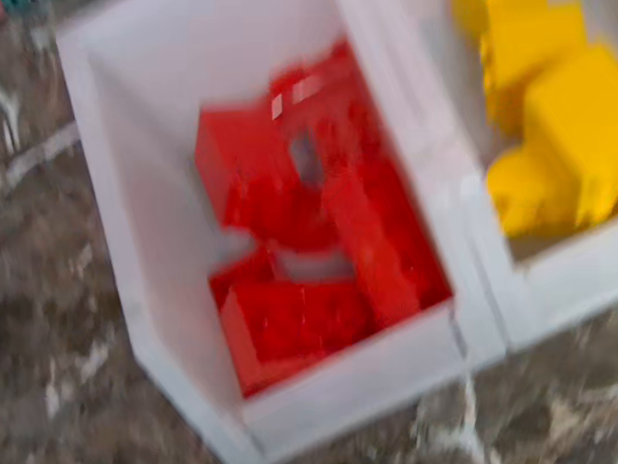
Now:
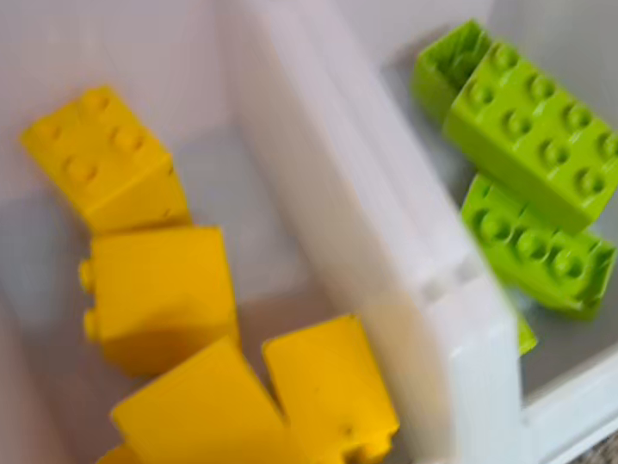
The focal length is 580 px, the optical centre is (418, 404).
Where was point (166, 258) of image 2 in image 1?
[541, 24]
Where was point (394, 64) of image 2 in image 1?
out of view
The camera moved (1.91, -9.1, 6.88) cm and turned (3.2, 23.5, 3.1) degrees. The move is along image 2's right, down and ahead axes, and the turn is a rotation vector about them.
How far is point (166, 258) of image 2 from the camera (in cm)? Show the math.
In image 1: (541, 24)
Lens distortion: small, but non-square pixels can throw off triangulation
Depth: about 17.7 cm
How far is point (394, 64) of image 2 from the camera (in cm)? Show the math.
In image 1: out of view, so can't triangulate
Depth: about 24.5 cm
